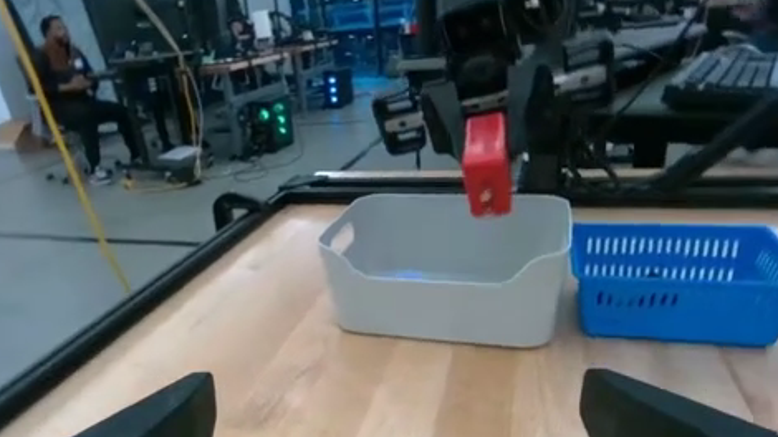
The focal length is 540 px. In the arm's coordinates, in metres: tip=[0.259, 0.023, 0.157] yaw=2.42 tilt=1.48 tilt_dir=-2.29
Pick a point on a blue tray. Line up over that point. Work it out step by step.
Blue tray: at (704, 283)
Spot straight below the gripper: below the picture
Error right in the picture ≈ 0.224 m
Error up in the picture ≈ 0.239 m
Picture right, in the arm's axes = (cos(yaw), sin(yaw)) = (cos(2.42), sin(2.42)) = (-0.751, 0.661)
Picture up, in the arm's axes = (-sin(yaw), cos(yaw)) = (-0.661, -0.751)
Move = error right · picture right + error up · picture up = 0.224 · (-0.751, 0.661) + 0.239 · (-0.661, -0.751) = (-0.326, -0.031) m
Goal = tip + move = (0.259, 0.023) + (-0.326, -0.031) = (-0.067, -0.008) m
Length of the move = √((-0.326)² + (-0.031)²) = 0.327 m
Lined up before moving (within 0.02 m)? 0.327 ≥ 0.02, so no
